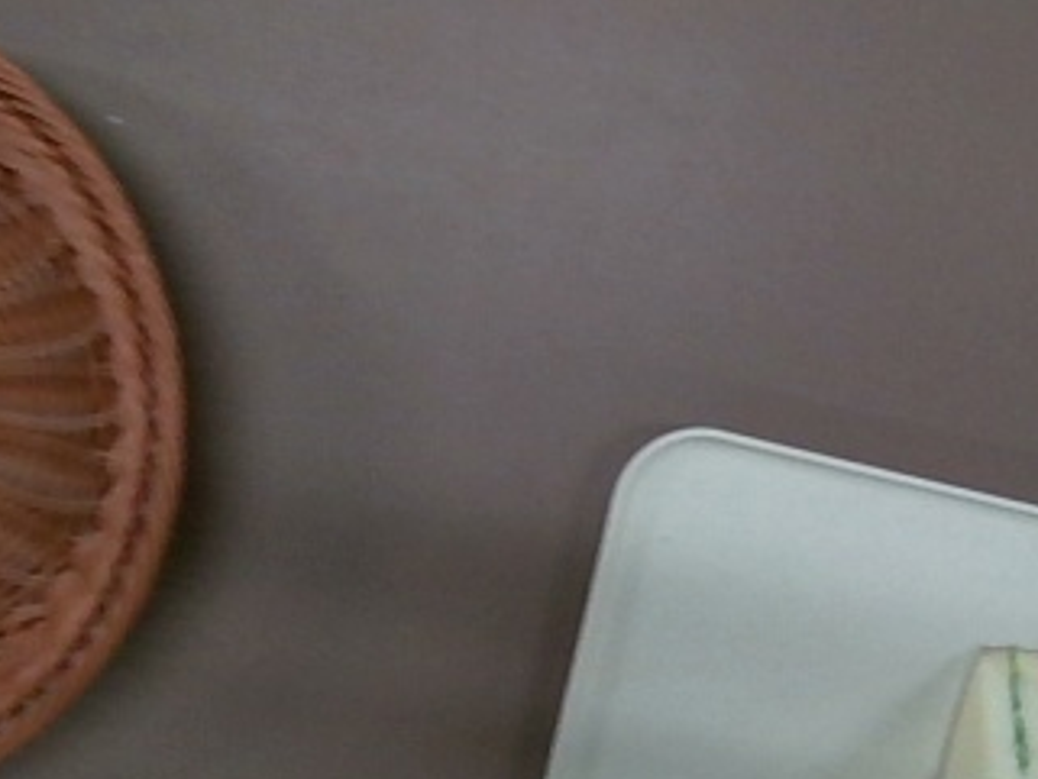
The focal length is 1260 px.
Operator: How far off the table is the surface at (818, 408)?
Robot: It's 0.000 m up.
